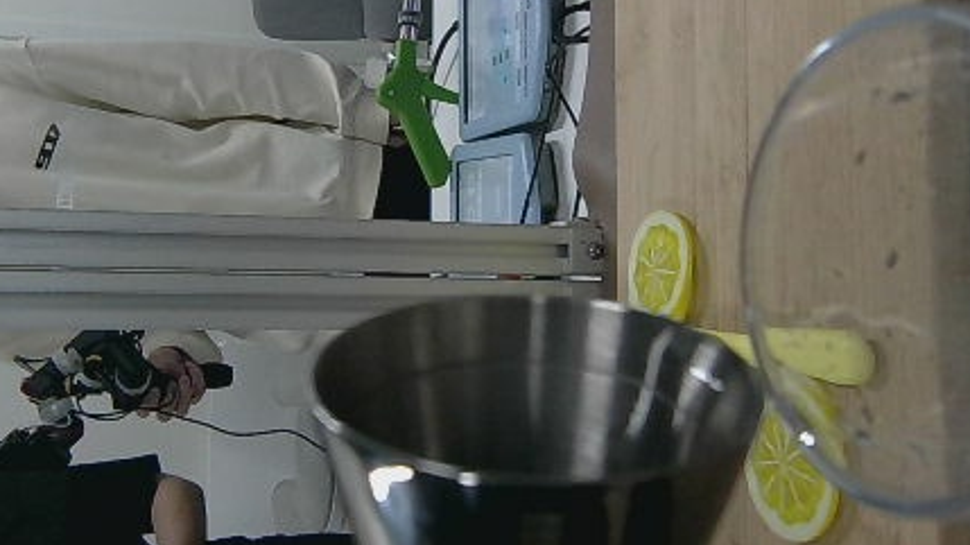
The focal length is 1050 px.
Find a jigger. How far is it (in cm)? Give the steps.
Position in the image: (505, 512)
Edge pixels: (344, 497), (726, 497)
Size in the image = 726 - 344 = 382 px
Real size ≈ 6.7 cm
Depth = focal length * real size / size in the image = 1050 * 6.7 / 382 = 18.4 cm
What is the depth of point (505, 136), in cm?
101.6
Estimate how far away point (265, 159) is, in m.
1.521
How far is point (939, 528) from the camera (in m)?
0.354
